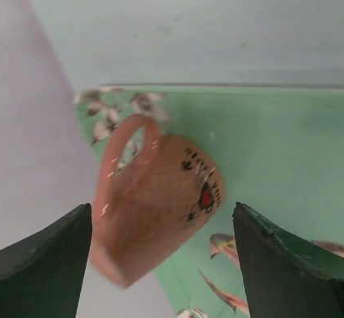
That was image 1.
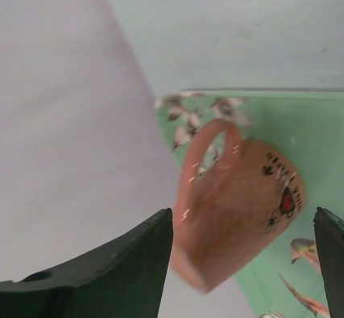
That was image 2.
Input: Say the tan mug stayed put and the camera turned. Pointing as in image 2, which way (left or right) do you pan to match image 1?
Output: Right
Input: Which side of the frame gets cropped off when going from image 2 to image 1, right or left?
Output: Left
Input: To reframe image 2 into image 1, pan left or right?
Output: Right
